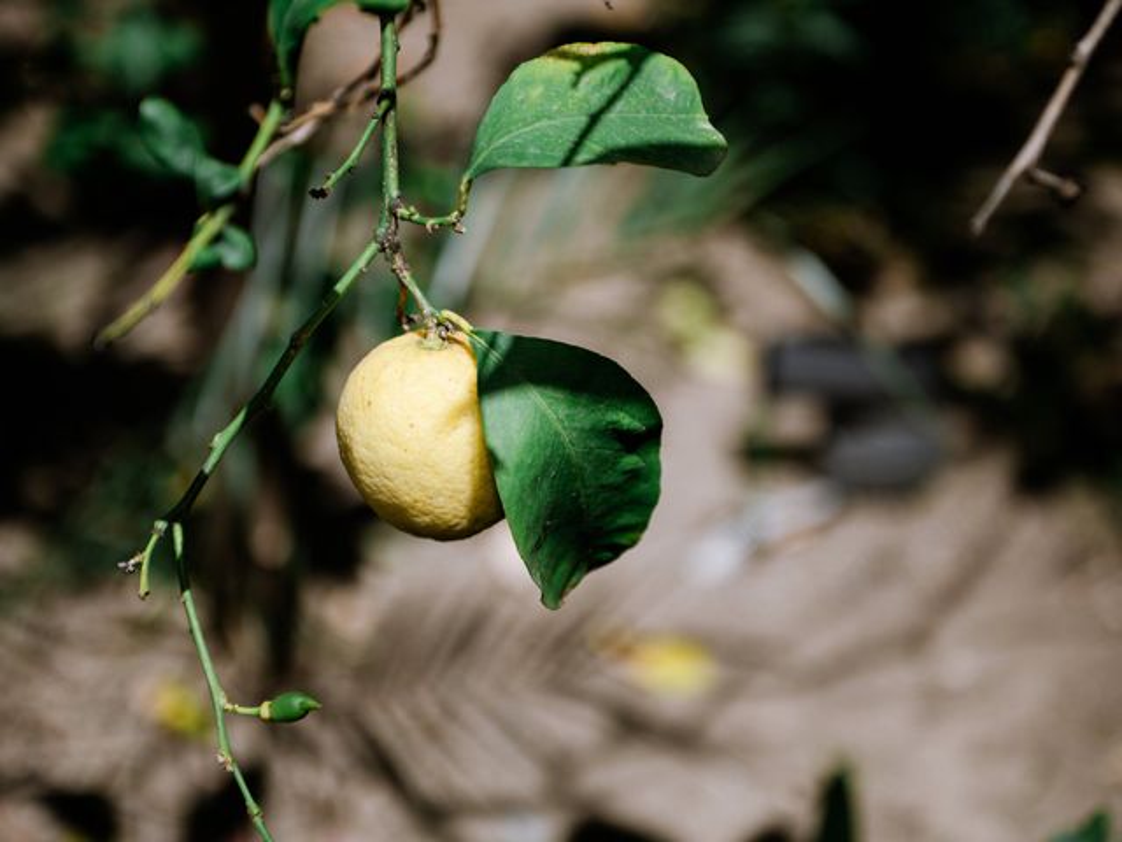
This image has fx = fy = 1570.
Can you measure the lemon tree branch @ (x=248, y=413) to the green leaf @ (x=567, y=453)?
roughly 101mm

How far is the spot at (x=425, y=427) from me, looking through this camera?
roughly 512mm

dist the lemon @ (x=419, y=437) to the spot at (x=425, y=427)?
roughly 4mm

In this picture, how far from the camera is the thin twig @ (x=197, y=239)?
roughly 496mm

Tell me the distance from the viewpoint to the green leaf @ (x=567, y=453).
roughly 502mm

